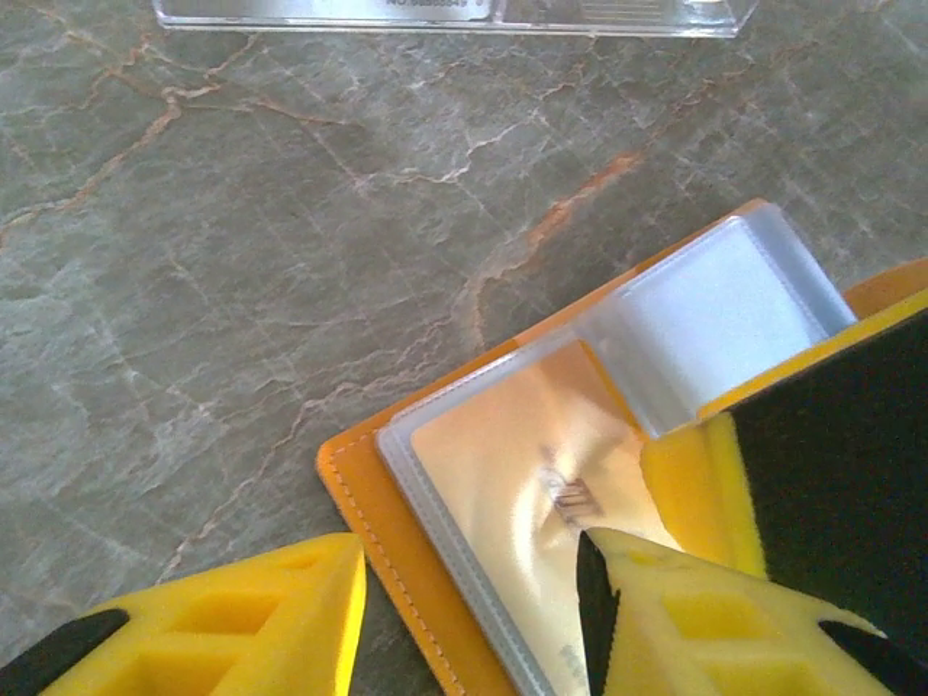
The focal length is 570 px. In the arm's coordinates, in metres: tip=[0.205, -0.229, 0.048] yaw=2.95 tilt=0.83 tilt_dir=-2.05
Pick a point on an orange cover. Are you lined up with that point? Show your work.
Orange cover: at (413, 576)
Spot straight below the gripper: (419, 557)
Offset right in the picture ~ -0.001 m
Offset up in the picture ~ -0.004 m
Picture right, in the arm's axes = (cos(yaw), sin(yaw)) = (cos(2.95), sin(2.95)) = (-0.982, 0.190)
Picture up, in the arm's axes = (-sin(yaw), cos(yaw)) = (-0.190, -0.982)
Move = offset right * picture right + offset up * picture up = -0.001 * (-0.982, 0.190) + (-0.004) * (-0.190, -0.982) = (0.002, 0.004) m
Target = tip + move = (0.205, -0.229) + (0.002, 0.004) = (0.207, -0.225) m
Length of the move = sqrt(0.002**2 + 0.004**2) = 0.004 m
Lined up (within 0.02 m)? 0.004 < 0.02, so yes
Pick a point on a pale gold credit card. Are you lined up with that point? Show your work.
Pale gold credit card: at (529, 463)
Spot straight below the gripper: (419, 557)
Offset right in the picture ~ 0.024 m
Offset up in the picture ~ 0.021 m
Picture right, in the arm's axes = (cos(yaw), sin(yaw)) = (cos(2.95), sin(2.95)) = (-0.982, 0.190)
Picture up, in the arm's axes = (-sin(yaw), cos(yaw)) = (-0.190, -0.982)
Move = offset right * picture right + offset up * picture up = 0.024 * (-0.982, 0.190) + 0.021 * (-0.190, -0.982) = (-0.028, -0.016) m
Target = tip + move = (0.205, -0.229) + (-0.028, -0.016) = (0.177, -0.245) m
Length of the move = sqrt((-0.028)**2 + (-0.016)**2) = 0.032 m
Lined up (within 0.02 m)? 0.032 >= 0.02, so no
